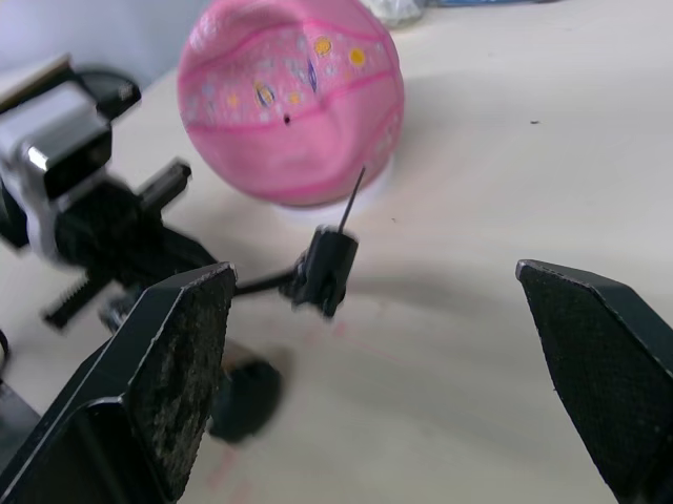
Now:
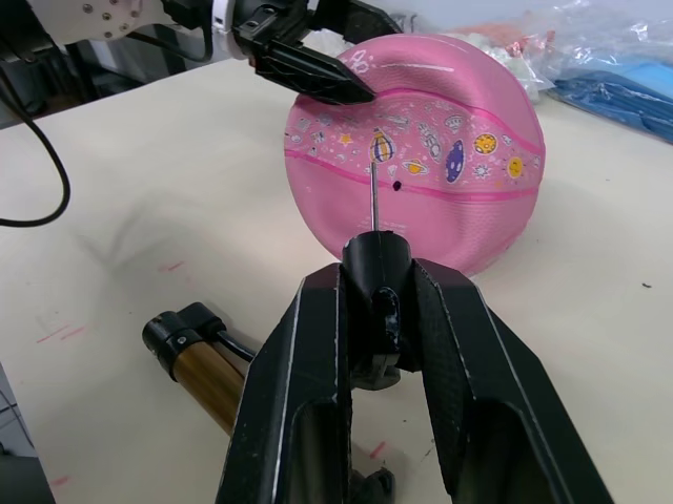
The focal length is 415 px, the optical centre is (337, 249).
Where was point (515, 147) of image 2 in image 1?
[350, 40]
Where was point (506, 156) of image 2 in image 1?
[344, 50]
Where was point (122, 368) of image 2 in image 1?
hidden
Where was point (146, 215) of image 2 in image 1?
hidden
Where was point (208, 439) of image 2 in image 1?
hidden
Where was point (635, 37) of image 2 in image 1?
out of view
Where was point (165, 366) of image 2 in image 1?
hidden
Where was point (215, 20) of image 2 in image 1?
moved
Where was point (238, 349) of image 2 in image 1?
hidden
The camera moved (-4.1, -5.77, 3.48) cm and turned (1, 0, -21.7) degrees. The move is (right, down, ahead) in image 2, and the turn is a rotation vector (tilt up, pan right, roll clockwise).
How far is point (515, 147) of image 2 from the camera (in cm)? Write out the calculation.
In image 1: (350, 40)
Lens distortion: small
Without the rotation = (350, 40) rotated by (-1, 0, 21.7) degrees = (424, 68)
Parallax in x = 424 − 515 = -91 px
Pixels from centre = 424 − 337 = 87 px
Depth = (focal length × move right − pixels from centre × move ahead) / parallax = (415 × (-4.1) − 87 × 3.48) / (-91) = (-1701.5 − 302.76) / (-91) = -2004.26 / (-91) = 22.0 cm
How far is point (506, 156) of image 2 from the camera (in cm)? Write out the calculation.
In image 1: (344, 50)
Lens distortion: small
Without the rotation = (344, 50) rotated by (-1, 0, 21.7) degrees = (415, 75)
Parallax in x = 415 − 506 = -91 px
Pixels from centre = 415 − 337 = 78 px
Depth = (focal length × move right − pixels from centre × move ahead) / parallax = (415 × (-4.1) − 78 × 3.48) / (-91) = (-1701.5 − 271.44) / (-91) = -1972.94 / (-91) = 21.7 cm
